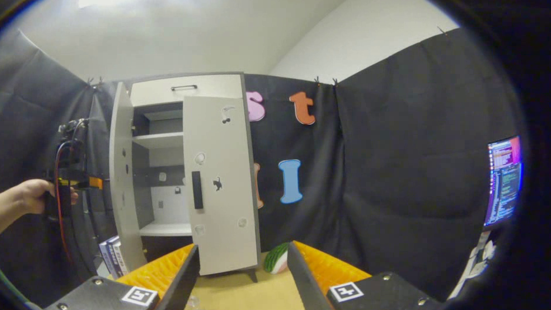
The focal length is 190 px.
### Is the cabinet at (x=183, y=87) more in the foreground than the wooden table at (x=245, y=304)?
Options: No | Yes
No

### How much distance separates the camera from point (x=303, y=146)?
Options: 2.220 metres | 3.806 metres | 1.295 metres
1.295 metres

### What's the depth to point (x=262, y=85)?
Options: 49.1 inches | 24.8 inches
49.1 inches

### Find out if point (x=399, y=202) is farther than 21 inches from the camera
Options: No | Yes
Yes

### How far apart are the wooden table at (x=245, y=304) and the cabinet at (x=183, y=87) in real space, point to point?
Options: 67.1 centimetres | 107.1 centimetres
107.1 centimetres

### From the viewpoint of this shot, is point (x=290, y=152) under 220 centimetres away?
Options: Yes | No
Yes

